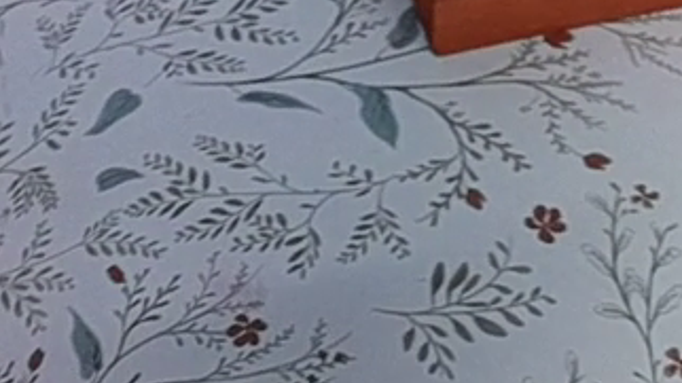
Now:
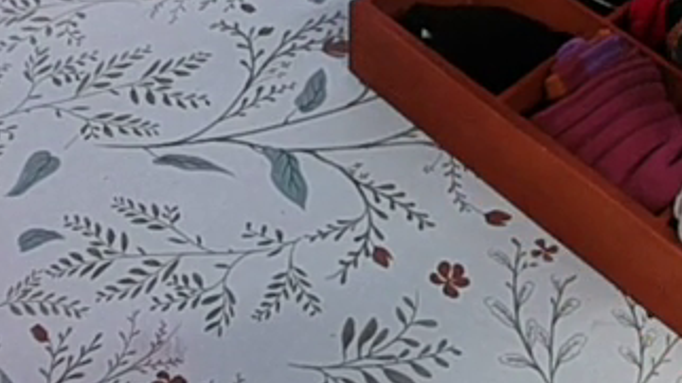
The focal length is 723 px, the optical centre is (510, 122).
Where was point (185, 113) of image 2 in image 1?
[272, 49]
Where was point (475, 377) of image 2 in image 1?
[569, 327]
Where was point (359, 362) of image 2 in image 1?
[447, 309]
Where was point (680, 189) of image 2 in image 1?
moved
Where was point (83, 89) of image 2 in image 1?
[166, 27]
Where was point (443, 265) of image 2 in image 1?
[539, 209]
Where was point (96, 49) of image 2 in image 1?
out of view
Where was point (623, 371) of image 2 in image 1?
out of view
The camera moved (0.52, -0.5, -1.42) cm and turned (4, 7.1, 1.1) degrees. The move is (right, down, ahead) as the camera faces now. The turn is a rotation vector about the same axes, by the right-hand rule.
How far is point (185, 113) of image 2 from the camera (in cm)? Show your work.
In image 1: (272, 49)
Lens distortion: too large to triangulate
Depth by eye ≈ 34.1 cm
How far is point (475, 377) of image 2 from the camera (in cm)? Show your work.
In image 1: (569, 327)
Lens distortion: too large to triangulate
Depth by eye ≈ 27.9 cm
